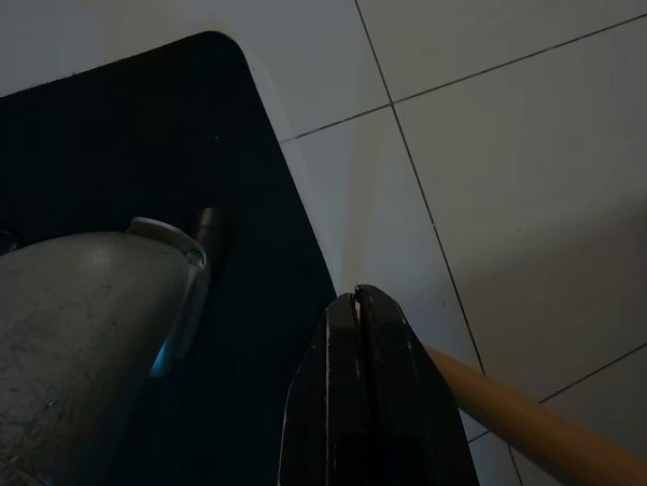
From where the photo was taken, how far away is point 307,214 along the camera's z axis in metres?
0.655

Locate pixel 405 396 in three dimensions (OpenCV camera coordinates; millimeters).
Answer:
(13, 25, 72)

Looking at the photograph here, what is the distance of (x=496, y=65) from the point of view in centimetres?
72.0

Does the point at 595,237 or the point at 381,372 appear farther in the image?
the point at 595,237

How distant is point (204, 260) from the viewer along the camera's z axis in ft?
0.900

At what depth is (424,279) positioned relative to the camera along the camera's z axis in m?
0.706

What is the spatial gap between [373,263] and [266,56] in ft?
1.139

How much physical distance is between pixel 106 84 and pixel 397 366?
0.643 metres

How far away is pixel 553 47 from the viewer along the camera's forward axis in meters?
0.770

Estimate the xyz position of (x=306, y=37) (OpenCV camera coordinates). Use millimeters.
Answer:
(-25, -302, 633)

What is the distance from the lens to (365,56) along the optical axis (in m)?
0.654

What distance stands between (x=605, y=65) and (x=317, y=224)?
25.03 inches

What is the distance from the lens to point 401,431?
6.7 cm

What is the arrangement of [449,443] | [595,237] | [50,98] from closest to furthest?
[449,443] < [50,98] < [595,237]

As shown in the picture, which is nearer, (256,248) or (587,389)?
(256,248)

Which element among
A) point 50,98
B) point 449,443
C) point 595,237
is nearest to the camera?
point 449,443

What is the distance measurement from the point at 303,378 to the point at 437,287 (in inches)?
26.19

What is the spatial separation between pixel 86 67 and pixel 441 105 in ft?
1.711

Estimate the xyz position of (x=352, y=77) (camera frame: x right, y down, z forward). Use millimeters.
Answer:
(44, -249, 651)

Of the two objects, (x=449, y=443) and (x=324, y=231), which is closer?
(x=449, y=443)

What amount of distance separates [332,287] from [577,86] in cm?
58.9

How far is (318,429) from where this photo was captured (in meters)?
0.068

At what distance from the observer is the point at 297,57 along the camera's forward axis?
63.2cm
